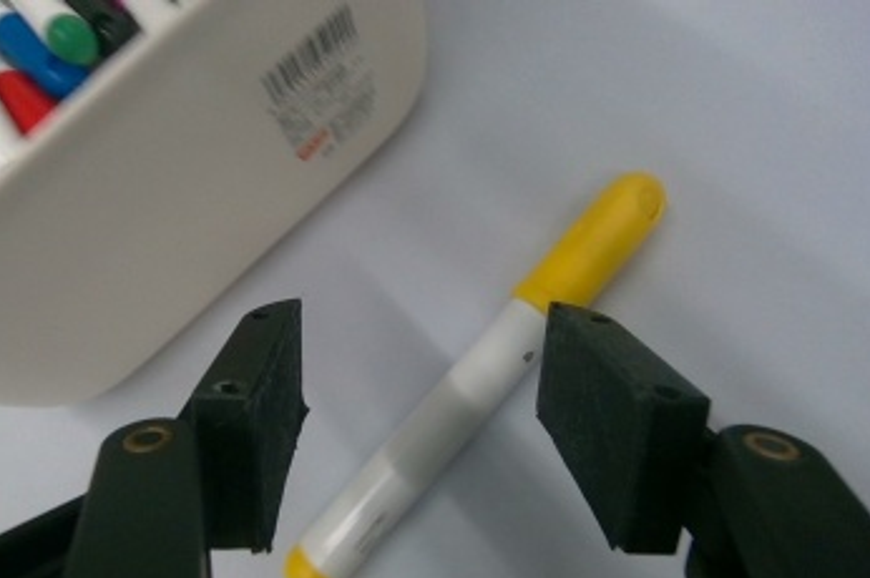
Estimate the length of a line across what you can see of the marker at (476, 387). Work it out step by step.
Actual span ~ 1.4 cm
Endpoints: (453, 367), (498, 406)
Span in the image = sqrt((498 - 453)**2 + (406 - 367)**2) = 60 px
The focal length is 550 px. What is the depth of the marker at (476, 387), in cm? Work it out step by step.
Depth = focal length * actual span / span in the image = 550 * 1.4 / 60 = 12.8 cm
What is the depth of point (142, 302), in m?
0.136
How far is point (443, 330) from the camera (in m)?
0.152
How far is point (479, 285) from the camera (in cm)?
15.3
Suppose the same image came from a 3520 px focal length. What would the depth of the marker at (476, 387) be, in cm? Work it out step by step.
Depth = focal length * actual span / span in the image = 3520 * 1.4 / 60 = 82.1 cm
